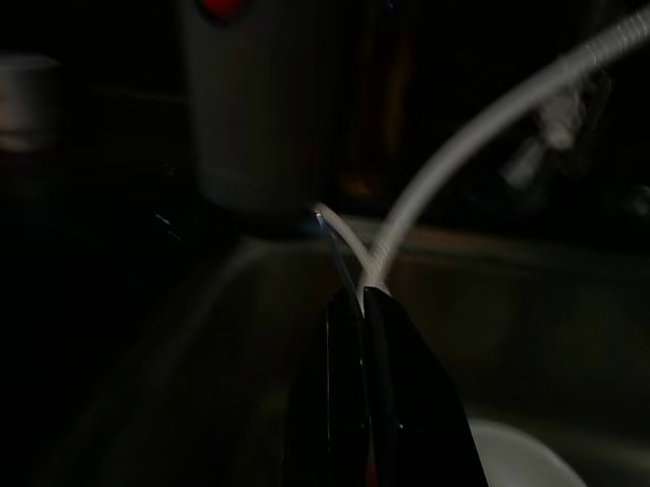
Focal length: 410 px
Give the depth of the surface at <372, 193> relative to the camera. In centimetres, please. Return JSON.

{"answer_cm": 37.8}

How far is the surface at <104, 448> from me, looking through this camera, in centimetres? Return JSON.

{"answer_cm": 18.4}

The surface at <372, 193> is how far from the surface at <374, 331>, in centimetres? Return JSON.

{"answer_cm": 30.0}

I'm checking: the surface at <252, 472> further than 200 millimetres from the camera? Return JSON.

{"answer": true}

